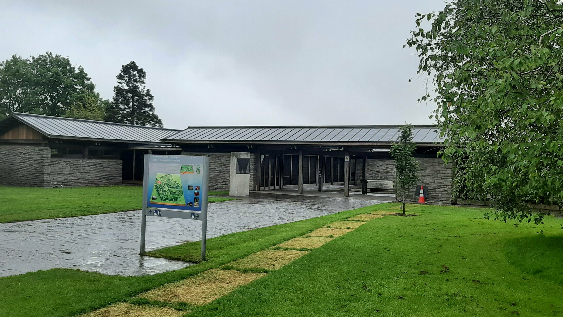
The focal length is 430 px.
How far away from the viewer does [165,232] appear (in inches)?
409

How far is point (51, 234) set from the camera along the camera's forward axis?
31.4ft

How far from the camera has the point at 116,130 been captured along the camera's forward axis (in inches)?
1174

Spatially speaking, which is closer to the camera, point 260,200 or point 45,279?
point 45,279

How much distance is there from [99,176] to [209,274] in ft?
73.7

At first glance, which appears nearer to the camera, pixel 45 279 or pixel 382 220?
pixel 45 279

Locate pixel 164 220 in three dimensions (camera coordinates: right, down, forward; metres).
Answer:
(-3.32, 1.77, 12.37)

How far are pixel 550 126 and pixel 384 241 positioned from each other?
4.91 meters

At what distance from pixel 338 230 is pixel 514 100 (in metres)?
7.11

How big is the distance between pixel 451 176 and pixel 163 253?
49.7ft

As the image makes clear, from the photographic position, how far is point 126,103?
53.4m

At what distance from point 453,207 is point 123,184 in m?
20.2

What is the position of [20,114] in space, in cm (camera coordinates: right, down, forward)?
(-1469, -248, 2458)

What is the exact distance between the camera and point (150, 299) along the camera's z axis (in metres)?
5.20

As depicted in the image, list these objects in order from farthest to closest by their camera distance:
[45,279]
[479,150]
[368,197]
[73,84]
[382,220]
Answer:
[73,84], [368,197], [382,220], [479,150], [45,279]

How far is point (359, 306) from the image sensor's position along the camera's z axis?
5.03 m

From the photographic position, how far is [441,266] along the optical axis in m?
7.11

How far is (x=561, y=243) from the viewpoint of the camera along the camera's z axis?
24.6ft

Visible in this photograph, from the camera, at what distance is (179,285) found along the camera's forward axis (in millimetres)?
5874

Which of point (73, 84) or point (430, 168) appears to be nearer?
point (430, 168)

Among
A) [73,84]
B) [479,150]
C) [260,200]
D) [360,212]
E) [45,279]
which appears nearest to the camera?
[45,279]

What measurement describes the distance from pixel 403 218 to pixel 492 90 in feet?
32.7

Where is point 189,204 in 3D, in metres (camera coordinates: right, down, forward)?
(-1.60, 0.81, 7.60)
